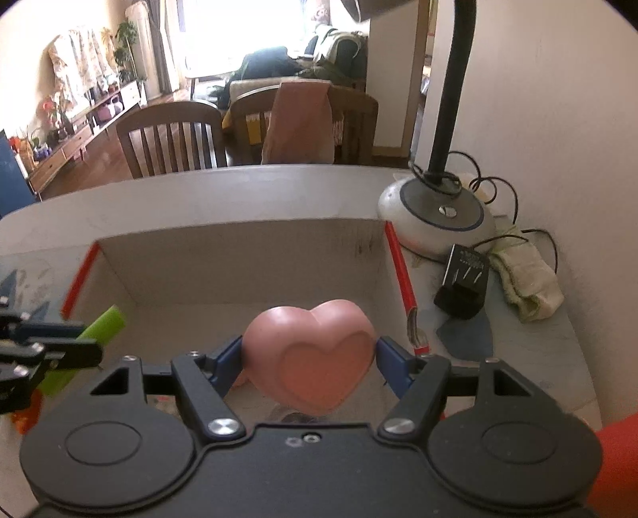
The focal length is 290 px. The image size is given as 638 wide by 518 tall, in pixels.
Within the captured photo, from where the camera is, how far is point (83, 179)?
2.234 meters

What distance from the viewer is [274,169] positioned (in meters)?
0.492

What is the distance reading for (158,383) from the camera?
3.14 inches

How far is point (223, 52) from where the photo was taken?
336.9cm

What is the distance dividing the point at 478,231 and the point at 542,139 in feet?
0.828

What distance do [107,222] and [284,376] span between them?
1.557ft

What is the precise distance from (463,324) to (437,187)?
0.206m

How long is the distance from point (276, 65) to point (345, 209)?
74.19 inches

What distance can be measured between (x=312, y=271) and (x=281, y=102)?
722 mm

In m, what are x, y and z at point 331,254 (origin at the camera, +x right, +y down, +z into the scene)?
(0.017, -0.015, 0.262)

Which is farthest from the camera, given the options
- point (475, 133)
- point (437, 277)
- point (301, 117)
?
point (301, 117)

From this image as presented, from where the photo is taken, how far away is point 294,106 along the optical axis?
2.600 ft

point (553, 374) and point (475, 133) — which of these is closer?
point (553, 374)

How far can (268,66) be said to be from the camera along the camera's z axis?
1675 millimetres

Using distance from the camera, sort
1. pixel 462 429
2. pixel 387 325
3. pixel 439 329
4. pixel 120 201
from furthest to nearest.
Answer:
1. pixel 120 201
2. pixel 439 329
3. pixel 387 325
4. pixel 462 429

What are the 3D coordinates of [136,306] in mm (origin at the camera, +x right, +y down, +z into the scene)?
(-204, 41, 302)

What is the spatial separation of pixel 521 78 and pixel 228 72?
303.9cm

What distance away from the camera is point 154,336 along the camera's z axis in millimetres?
280

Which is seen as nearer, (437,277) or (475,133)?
(437,277)

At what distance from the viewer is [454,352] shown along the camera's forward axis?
0.268m

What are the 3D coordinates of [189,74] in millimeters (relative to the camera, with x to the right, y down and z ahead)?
(-1427, -2283, 2680)

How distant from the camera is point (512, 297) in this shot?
0.296 m

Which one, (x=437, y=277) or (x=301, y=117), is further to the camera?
(x=301, y=117)
